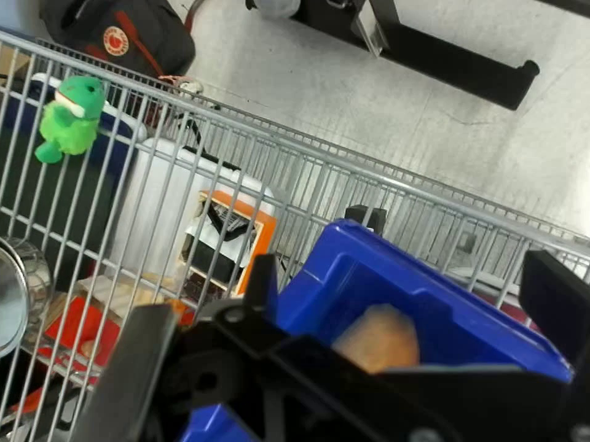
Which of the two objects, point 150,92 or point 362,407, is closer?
point 362,407

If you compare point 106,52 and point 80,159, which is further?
point 106,52

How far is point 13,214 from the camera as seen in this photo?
0.42m

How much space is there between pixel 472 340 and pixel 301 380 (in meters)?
0.19

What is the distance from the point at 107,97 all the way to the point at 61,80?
1.87 inches

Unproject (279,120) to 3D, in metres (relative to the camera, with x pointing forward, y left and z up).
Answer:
(1.023, 0.033, 0.229)

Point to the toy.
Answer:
(380, 341)

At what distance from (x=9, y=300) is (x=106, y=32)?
86.2cm

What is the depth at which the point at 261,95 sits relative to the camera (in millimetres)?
1034

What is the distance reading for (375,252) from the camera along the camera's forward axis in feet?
0.83

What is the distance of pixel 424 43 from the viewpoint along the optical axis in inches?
34.46

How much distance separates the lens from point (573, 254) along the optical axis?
0.935 ft

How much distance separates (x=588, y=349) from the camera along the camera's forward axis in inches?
3.47

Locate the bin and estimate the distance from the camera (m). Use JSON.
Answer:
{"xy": [356, 249], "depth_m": 0.255}

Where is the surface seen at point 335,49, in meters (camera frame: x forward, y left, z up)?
(0.969, -0.089, 0.371)

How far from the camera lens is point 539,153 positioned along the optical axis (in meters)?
0.85

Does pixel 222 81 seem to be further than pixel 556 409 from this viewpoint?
Yes

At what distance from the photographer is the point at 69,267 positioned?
1.360 feet

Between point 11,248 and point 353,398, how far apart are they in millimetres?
405
